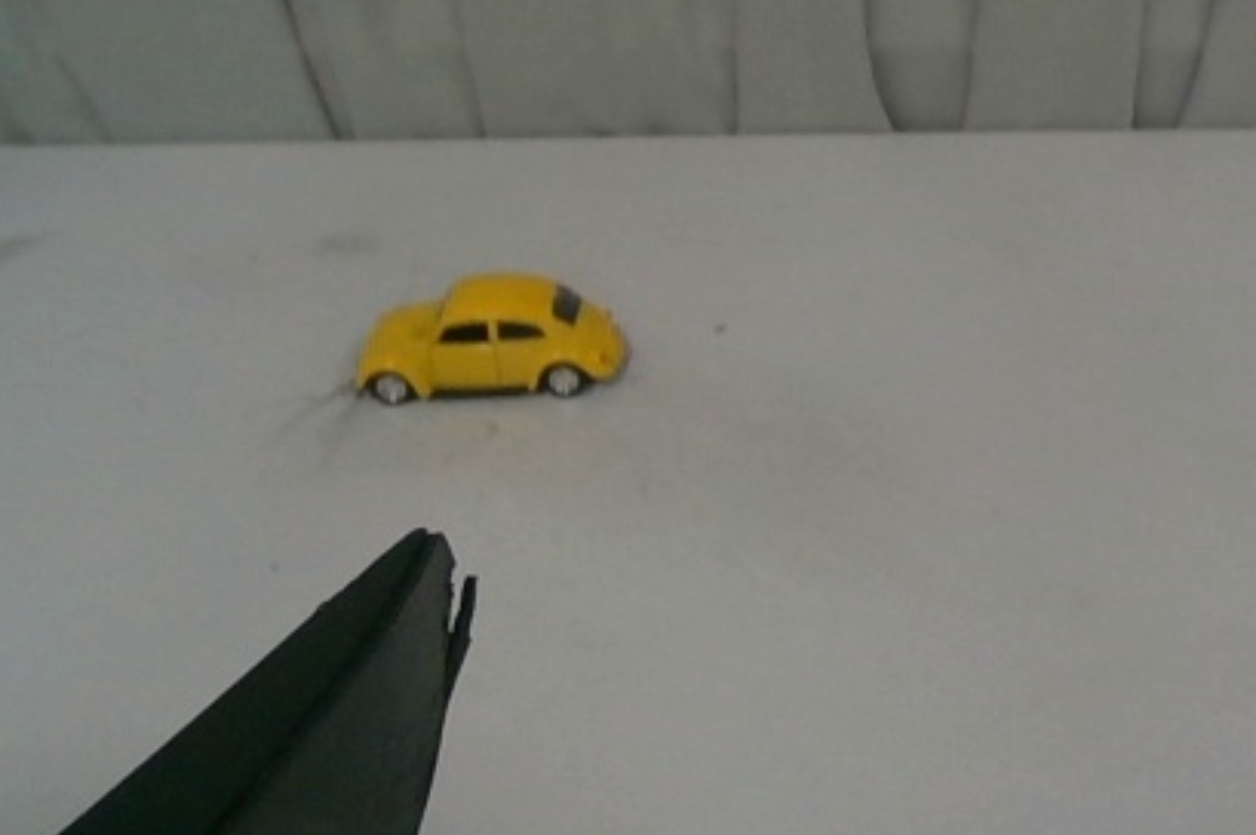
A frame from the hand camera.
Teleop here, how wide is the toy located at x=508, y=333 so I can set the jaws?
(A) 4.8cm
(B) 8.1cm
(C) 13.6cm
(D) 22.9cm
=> (A)
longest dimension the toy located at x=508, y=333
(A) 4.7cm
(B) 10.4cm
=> (B)
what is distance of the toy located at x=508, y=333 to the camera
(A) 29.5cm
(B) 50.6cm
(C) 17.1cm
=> (B)
